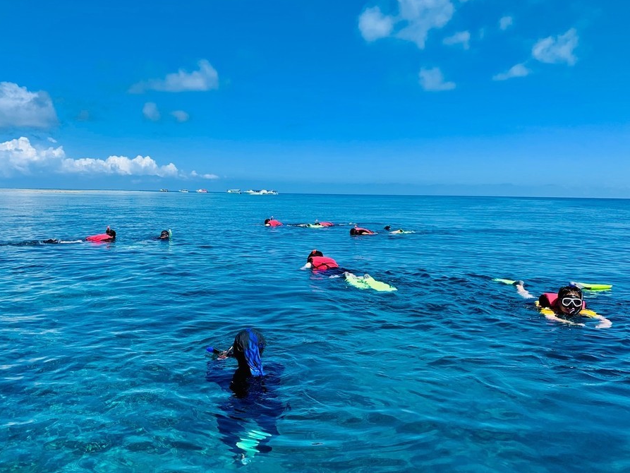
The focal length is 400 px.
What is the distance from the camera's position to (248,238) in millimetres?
40304

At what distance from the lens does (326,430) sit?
7623 millimetres

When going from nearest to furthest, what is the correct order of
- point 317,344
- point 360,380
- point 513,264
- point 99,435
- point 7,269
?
point 99,435
point 360,380
point 317,344
point 7,269
point 513,264

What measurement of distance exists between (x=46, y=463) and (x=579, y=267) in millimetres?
28968

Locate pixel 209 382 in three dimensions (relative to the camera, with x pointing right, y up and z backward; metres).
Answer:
(-2.50, -3.47, -9.35)

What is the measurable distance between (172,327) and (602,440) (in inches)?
459

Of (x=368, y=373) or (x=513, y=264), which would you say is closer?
(x=368, y=373)

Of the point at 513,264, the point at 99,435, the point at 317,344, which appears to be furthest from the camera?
the point at 513,264

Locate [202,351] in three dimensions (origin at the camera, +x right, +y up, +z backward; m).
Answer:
(-3.21, -3.30, -11.29)

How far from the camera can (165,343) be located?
38.6 feet

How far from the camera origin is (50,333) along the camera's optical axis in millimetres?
12197

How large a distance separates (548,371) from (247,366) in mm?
7557

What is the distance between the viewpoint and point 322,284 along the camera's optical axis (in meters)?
19.9

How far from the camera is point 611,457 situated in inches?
270

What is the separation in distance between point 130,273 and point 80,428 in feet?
49.9

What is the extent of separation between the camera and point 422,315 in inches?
582

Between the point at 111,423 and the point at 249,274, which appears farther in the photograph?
the point at 249,274

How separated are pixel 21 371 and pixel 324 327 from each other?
332 inches

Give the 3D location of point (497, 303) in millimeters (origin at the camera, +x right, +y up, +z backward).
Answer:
(7381, -2754, -16266)

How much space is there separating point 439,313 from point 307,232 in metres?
33.1

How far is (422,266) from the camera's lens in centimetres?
2481

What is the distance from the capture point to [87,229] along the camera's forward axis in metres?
45.0

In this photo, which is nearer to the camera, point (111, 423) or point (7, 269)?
point (111, 423)
